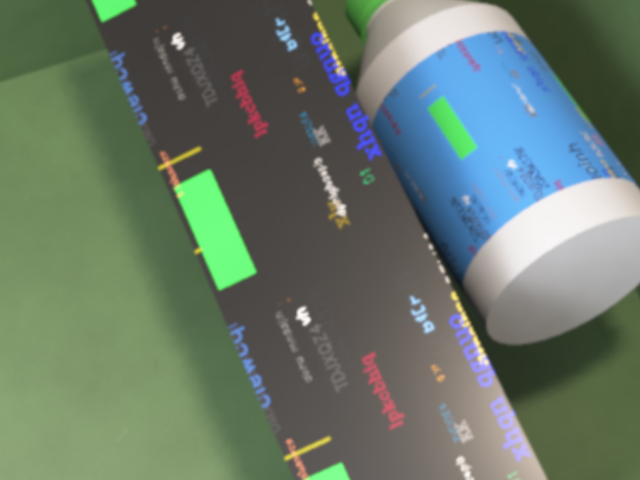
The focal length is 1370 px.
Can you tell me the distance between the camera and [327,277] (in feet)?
1.237

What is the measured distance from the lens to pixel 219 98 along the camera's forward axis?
1.297ft

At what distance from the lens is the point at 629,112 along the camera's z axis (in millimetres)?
532

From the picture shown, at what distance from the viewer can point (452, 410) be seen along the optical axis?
36.3cm

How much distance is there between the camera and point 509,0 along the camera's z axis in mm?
588

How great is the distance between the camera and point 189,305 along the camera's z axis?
53.6cm

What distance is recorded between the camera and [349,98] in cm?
38.9

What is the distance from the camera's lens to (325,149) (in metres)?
0.386
